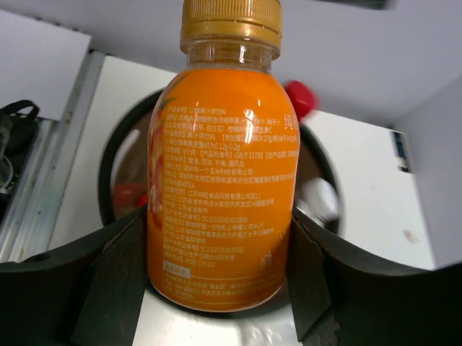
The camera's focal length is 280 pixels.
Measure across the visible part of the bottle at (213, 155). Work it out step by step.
Actual size ≈ 5.9 cm
Edge pixels: (148, 155), (297, 156)
Apparent size = √((297 - 148)² + (156 - 155)²) = 149 px
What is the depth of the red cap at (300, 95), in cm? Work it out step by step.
Actual size ≈ 2.8 cm
Edge pixels: (294, 81), (308, 113)
Apparent size = √((308 - 294)² + (113 - 81)²) = 35 px
Distance from the camera = focal length · actual size / apparent size = 280 · 2.8 / 35 = 22.4 cm
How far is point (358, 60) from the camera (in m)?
0.558
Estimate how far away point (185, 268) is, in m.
0.107
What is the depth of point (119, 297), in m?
0.094
